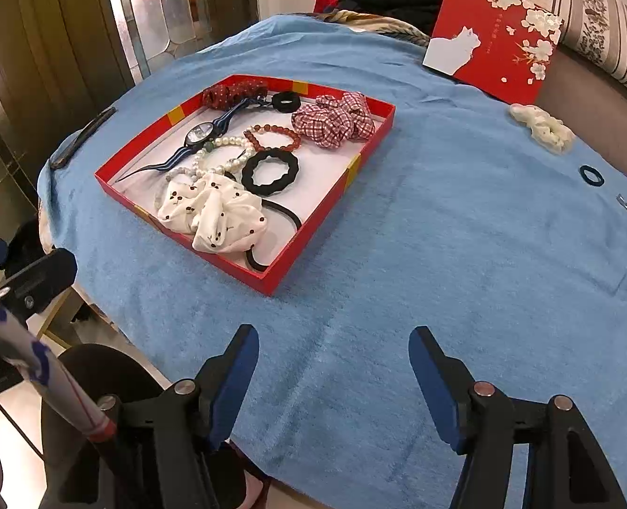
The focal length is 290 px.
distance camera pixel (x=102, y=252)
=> 9.8 in
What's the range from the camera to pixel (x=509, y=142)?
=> 12.7 in
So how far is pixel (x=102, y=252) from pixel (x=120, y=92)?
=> 31.5 in
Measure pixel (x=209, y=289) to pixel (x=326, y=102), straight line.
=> 9.1 in
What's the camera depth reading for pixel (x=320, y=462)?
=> 6.0 in
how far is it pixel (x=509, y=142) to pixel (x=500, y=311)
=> 10.8 in
